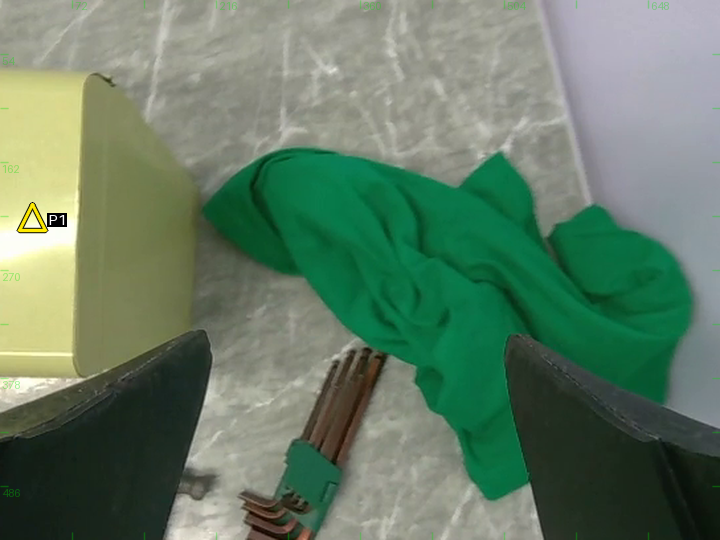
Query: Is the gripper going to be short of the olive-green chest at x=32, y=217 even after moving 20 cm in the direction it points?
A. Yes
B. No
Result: B
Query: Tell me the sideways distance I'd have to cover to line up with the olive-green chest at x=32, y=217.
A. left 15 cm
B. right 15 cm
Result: A
